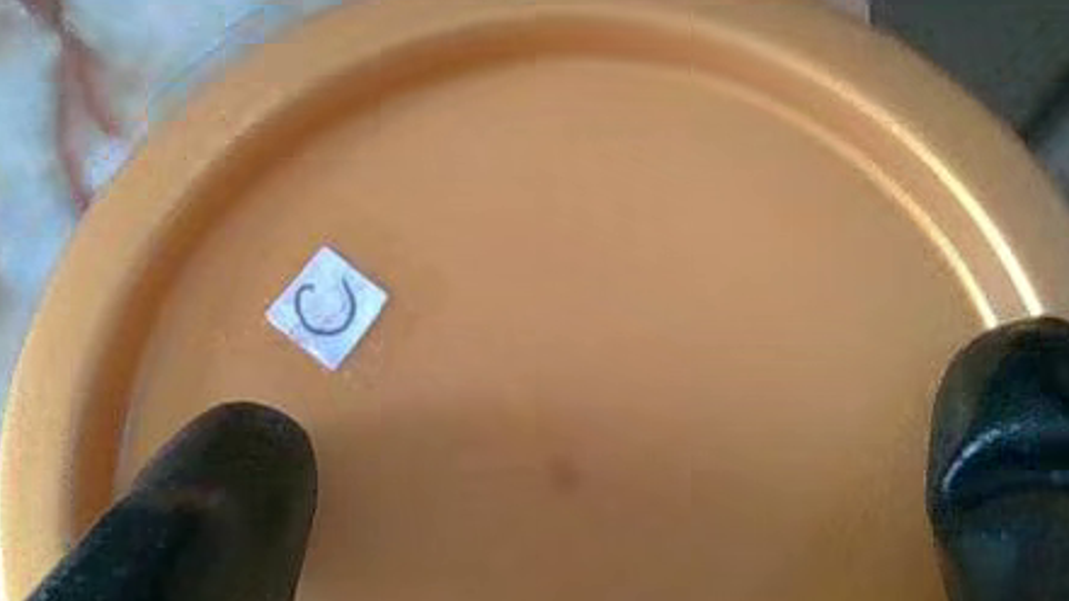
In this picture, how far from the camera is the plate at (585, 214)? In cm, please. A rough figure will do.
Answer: 11
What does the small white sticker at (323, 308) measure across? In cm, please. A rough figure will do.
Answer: 1
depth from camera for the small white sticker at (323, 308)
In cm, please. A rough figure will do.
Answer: 11
